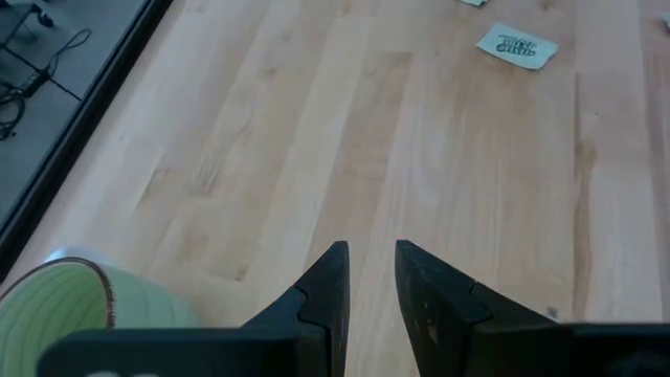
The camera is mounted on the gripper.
<question>How far should the hand move laterally to line up with the round green cup?
A: left 18.0 cm
B: right 18.0 cm</question>
<answer>A: left 18.0 cm</answer>
<question>How does the arm need to move the fingertips, in the gripper frame, to reach the small white packet at pixel column 521, row 48?
A: left 15.6 cm; down 7.4 cm; forward 23.5 cm
B: right 15.6 cm; up 7.4 cm; forward 23.5 cm
C: left 15.6 cm; up 7.4 cm; forward 23.5 cm
D: right 15.6 cm; down 7.4 cm; forward 23.5 cm</question>
<answer>B: right 15.6 cm; up 7.4 cm; forward 23.5 cm</answer>
<question>How much does the wrist need to advance for the fingertips to be even with the round green cup?
A: 8.4 cm
B: 5.3 cm
C: 3.3 cm</question>
<answer>A: 8.4 cm</answer>
<question>Find the gripper-frame vertical offset from the pointing axis to the round green cup.
A: down 8.1 cm
B: up 8.1 cm</question>
<answer>A: down 8.1 cm</answer>
